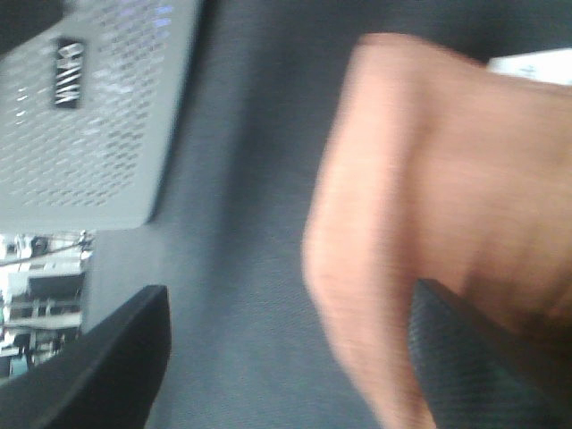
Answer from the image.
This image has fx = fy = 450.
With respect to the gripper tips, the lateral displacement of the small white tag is 3.1 inches to the right.
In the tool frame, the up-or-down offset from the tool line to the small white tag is 2.4 inches up.
